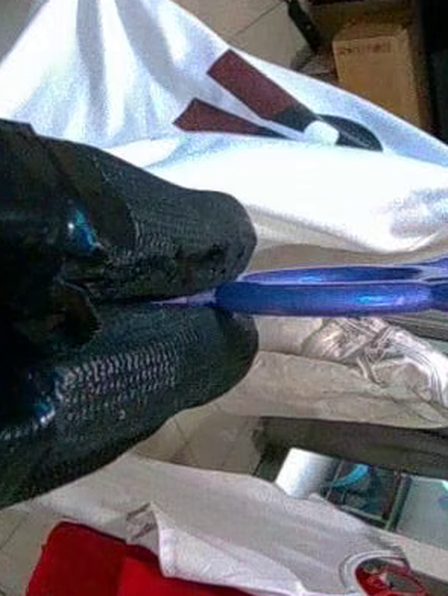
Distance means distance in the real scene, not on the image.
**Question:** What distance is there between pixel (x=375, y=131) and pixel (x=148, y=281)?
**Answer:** That's roughly 235 millimetres.

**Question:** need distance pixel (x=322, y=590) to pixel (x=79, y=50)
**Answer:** I'd say 549 millimetres.

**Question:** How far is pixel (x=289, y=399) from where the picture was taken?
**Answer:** Its depth is about 880 millimetres.

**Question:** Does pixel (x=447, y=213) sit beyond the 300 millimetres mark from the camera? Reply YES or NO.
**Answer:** NO

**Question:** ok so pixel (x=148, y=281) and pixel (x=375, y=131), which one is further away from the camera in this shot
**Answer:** That would be pixel (x=375, y=131).

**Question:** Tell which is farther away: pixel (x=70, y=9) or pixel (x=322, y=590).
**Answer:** Pixel (x=322, y=590) lies farther out.

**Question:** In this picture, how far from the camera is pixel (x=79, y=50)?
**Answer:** That's 301 millimetres.

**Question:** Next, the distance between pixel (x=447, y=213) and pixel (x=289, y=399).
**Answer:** Roughly 739 millimetres in a straight line.

